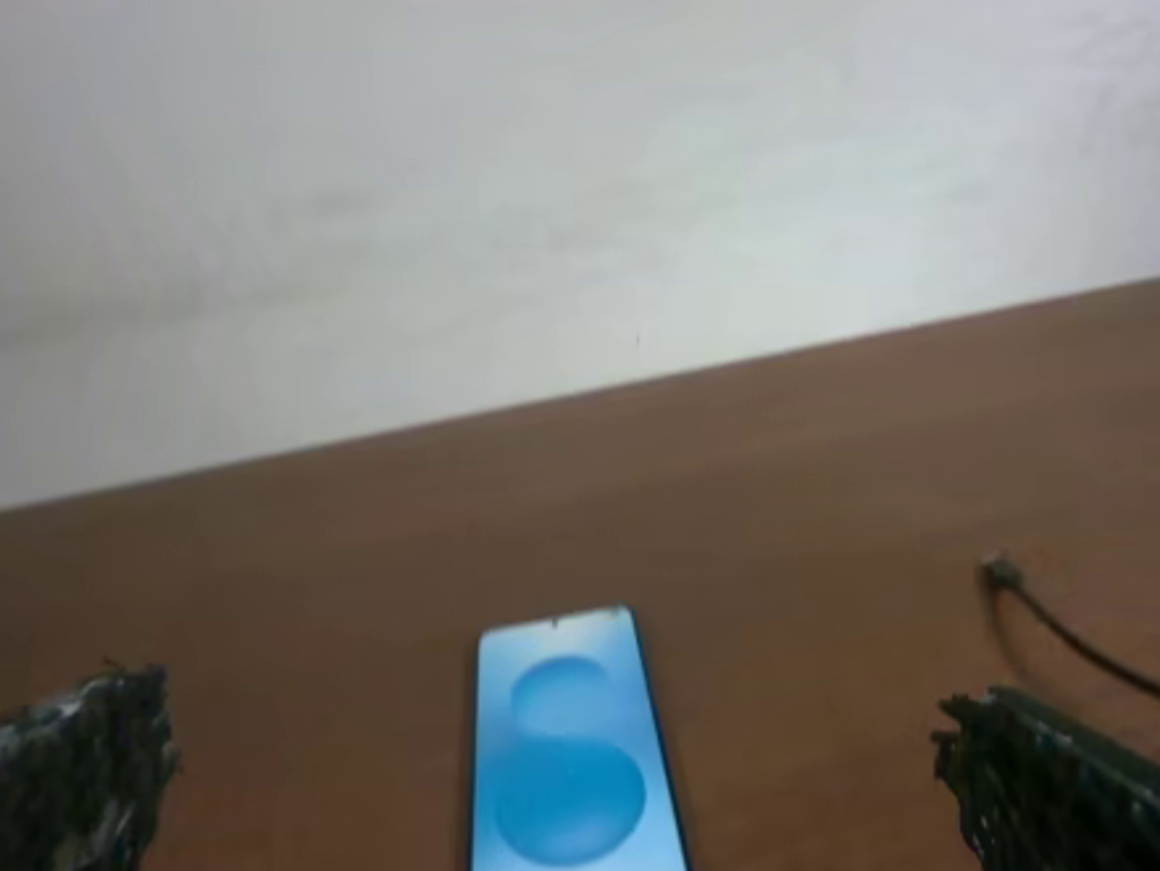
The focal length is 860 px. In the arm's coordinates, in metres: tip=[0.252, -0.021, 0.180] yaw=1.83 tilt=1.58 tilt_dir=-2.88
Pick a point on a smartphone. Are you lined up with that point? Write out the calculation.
Smartphone: pixel (577, 817)
Going straight down, the gripper lands: below the image
Error right in the image ~ -0.030 m
Error up in the image ~ 0.144 m
Image right, in the arm's axes = (cos(yaw), sin(yaw)) = (cos(1.83), sin(1.83)) = (-0.256, 0.967)
Image up, in the arm's axes = (-sin(yaw), cos(yaw)) = (-0.967, -0.256)
Move = error right * image right + error up * image up = -0.030 * (-0.256, 0.967) + 0.144 * (-0.967, -0.256) = (-0.132, -0.066) m
Target = tip + move = (0.252, -0.021) + (-0.132, -0.066) = (0.120, -0.087) m
Distance to move = sqrt((-0.132)**2 + (-0.066)**2) = 0.148 m
Lined up (within 0.02 m)? 0.148 >= 0.02, so no
